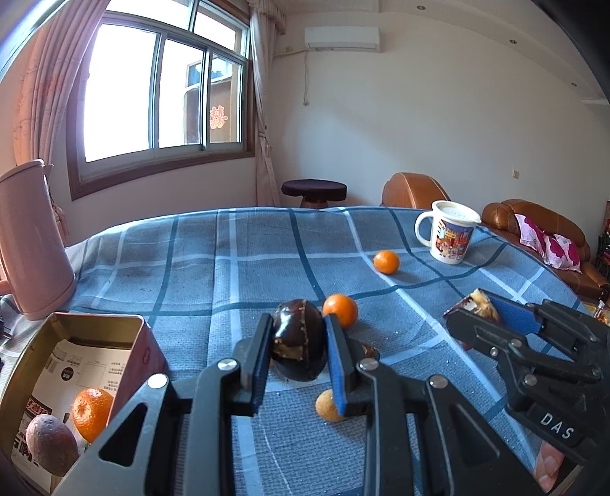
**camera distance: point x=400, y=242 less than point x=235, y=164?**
Yes.

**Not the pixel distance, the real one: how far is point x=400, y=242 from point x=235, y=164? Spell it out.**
One hundred eighty-six centimetres.

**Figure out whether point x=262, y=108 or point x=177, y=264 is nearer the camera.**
Point x=177, y=264.

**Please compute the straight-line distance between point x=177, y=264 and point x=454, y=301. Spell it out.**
Thirty-nine centimetres.

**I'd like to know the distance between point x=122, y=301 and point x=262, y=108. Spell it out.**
Two hundred twenty-eight centimetres.

